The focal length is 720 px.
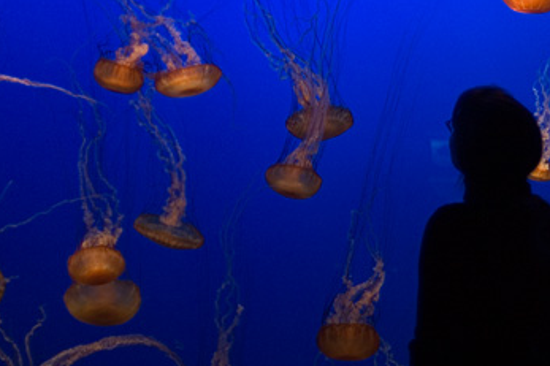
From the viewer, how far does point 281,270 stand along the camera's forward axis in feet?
11.3

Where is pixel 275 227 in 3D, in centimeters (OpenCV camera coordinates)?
(0, 21, 339)

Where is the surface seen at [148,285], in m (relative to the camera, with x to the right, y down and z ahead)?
(-0.59, 0.48, 3.36)

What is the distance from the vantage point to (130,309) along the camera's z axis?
3.13m

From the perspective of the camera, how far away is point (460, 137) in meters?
1.61

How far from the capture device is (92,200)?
3193 mm

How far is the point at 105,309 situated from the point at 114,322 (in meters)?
0.08

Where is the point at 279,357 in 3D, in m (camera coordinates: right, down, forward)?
(0.02, 0.83, 3.48)

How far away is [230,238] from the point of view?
3350 mm

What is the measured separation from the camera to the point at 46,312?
3307 mm

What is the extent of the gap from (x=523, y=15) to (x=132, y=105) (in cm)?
185

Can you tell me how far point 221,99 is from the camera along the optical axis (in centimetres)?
324

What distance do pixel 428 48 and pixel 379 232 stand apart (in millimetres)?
896

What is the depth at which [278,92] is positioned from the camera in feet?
10.7

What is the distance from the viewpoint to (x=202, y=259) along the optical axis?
3358 mm

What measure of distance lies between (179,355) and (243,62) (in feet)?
4.58

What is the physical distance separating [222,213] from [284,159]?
0.40 meters

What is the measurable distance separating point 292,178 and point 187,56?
710 millimetres
